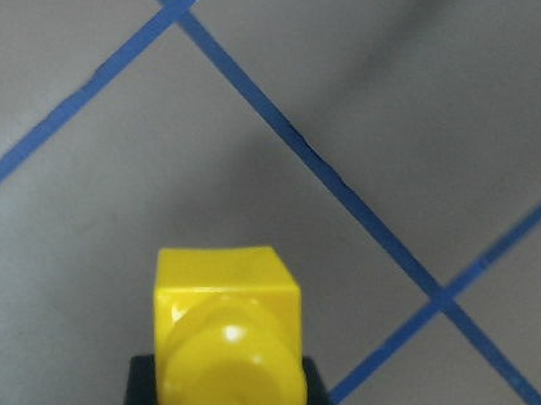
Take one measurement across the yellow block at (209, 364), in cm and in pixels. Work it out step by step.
Real size: about 3.0 cm
Edge pixels: (157, 366), (300, 362)
Apparent size = sqrt((300 - 157)^2 + (366 - 362)^2) = 143 px
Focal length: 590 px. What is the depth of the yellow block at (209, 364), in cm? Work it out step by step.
Depth = focal length * real size / apparent size = 590 * 3.0 / 143 = 12.4 cm
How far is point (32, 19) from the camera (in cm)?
33.1
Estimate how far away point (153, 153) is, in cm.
34.1
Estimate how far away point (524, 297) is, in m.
0.360
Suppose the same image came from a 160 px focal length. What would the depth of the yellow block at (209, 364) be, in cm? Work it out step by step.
Depth = focal length * real size / apparent size = 160 * 3.0 / 143 = 3.4 cm
